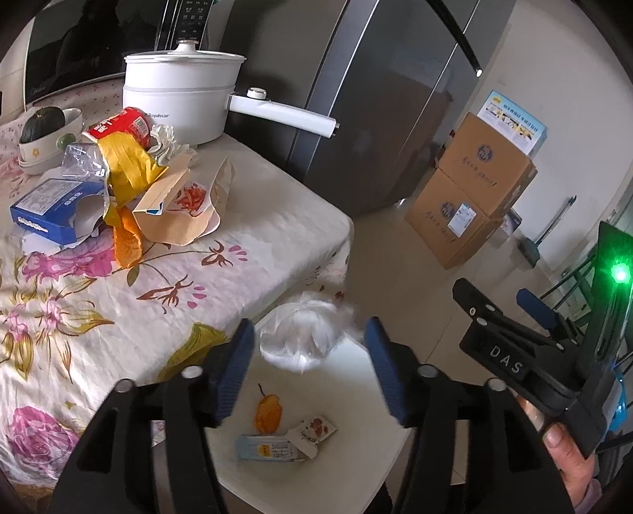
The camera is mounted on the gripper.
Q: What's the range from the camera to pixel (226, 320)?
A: 8.0 in.
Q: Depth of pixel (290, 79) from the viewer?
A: 18.0 in.
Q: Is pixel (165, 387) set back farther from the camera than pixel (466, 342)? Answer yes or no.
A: No.
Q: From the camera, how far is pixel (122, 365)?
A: 5.3 in.
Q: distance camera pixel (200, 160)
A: 14.0 in.
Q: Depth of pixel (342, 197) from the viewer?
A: 28.5 in.
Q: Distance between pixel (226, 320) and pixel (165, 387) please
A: 5.7 in.
